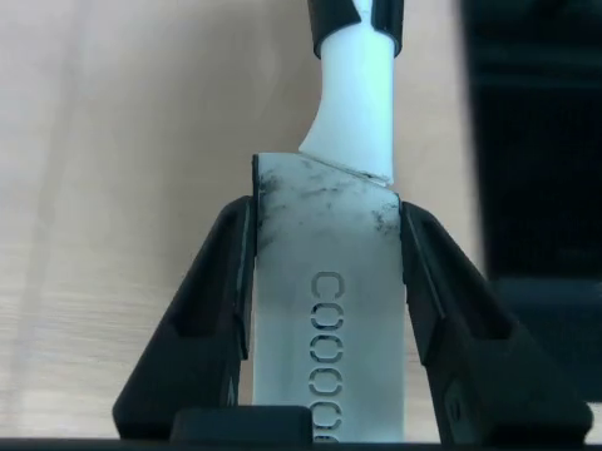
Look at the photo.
Input: i need the depth for the surface at <63, 321>
[mm] Format: JSON
Output: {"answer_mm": 197}
Input: How far is the surface at <157, 114> from the knife at pixel <329, 262>, in mm? Format: JSON
Output: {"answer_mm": 160}
Input: ok so the knife at pixel <329, 262> and the surface at <154, 124>, which one is further away from the camera in this shot
Format: JSON
Output: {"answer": "surface at <154, 124>"}
